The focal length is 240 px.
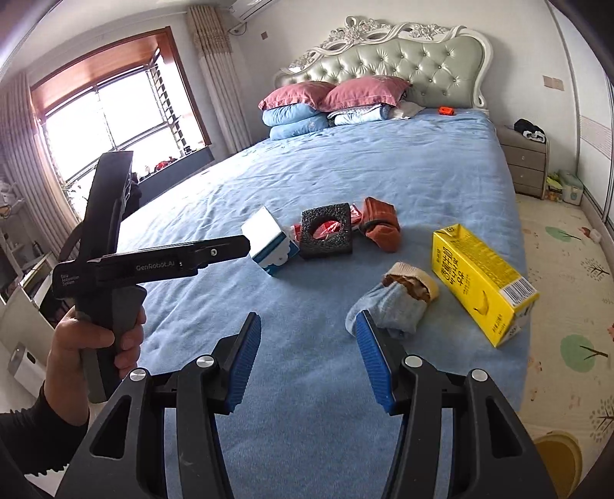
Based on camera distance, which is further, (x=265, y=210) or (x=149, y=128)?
(x=149, y=128)

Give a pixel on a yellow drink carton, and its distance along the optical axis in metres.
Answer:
[480, 284], 0.150 metres

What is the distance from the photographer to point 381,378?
2.99 inches

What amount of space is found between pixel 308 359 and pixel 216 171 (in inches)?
57.61

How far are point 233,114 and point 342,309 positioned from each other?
2.54 metres

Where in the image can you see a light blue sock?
[392,307]

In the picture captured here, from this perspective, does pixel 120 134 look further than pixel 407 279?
Yes

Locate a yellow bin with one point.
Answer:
[557,457]

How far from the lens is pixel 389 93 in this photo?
1135mm

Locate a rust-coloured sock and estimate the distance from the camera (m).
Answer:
(380, 223), 0.271 m

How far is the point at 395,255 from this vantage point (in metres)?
0.27

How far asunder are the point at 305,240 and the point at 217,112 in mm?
2417

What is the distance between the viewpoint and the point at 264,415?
15.0 centimetres

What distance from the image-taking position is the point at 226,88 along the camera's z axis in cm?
191.3

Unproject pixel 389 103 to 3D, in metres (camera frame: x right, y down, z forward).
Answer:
(0.522, -0.959, 1.163)

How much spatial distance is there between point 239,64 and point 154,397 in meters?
3.11

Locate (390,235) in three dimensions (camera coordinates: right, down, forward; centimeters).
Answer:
(9.8, -2.6, 25.8)

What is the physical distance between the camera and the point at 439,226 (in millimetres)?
288

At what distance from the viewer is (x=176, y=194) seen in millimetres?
1167

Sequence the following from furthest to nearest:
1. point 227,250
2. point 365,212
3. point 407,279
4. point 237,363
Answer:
point 365,212 > point 407,279 > point 227,250 > point 237,363

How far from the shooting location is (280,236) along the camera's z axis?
10.85 inches
